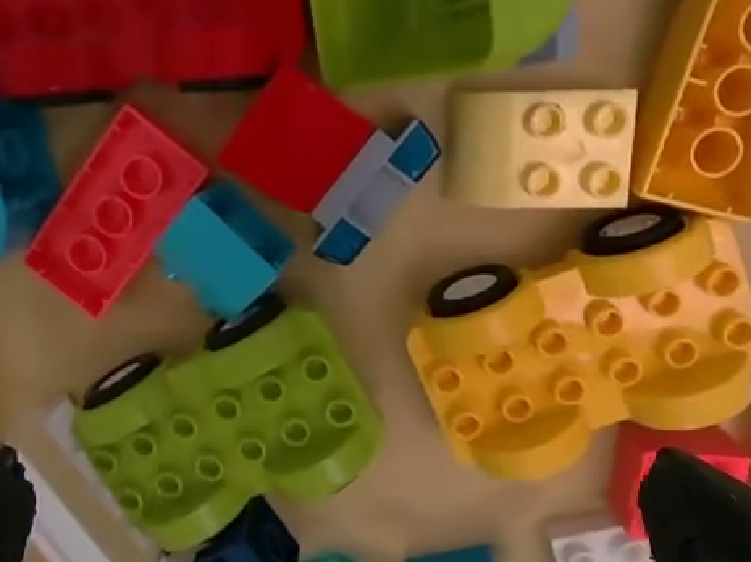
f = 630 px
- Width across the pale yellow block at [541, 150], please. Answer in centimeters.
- It measures about 3.1 centimetres.
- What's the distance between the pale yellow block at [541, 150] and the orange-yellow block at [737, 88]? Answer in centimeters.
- Close to 5.1 centimetres.
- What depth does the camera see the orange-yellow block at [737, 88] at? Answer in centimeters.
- It's roughly 16.2 centimetres from the lens.
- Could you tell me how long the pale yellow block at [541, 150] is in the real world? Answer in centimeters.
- Around 5.0 centimetres, longest side.
